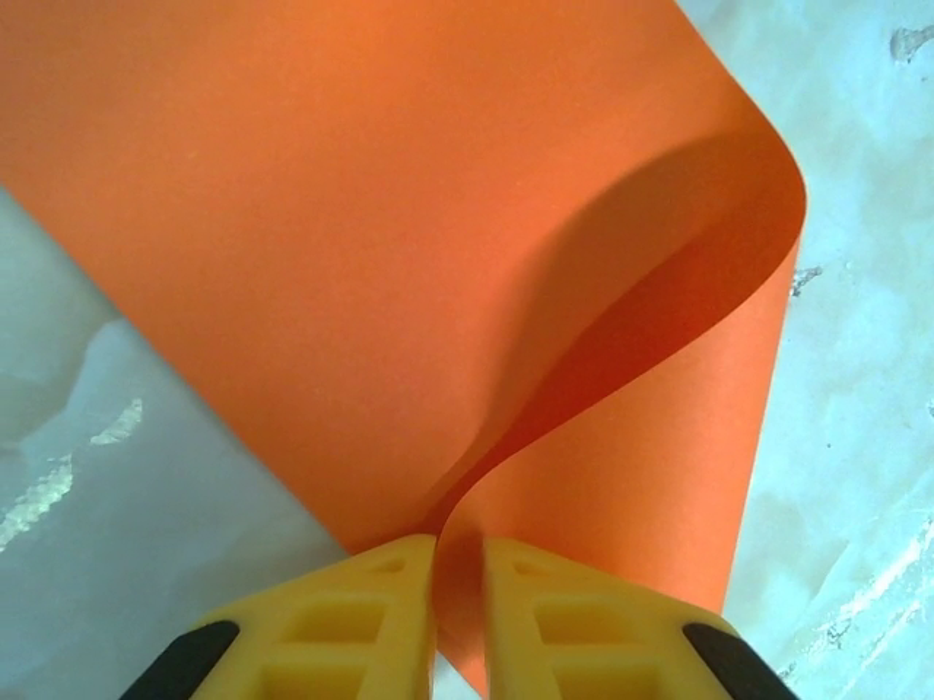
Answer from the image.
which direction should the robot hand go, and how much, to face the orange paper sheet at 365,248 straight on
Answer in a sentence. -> Jog 0.01 m left and 0.05 m up.
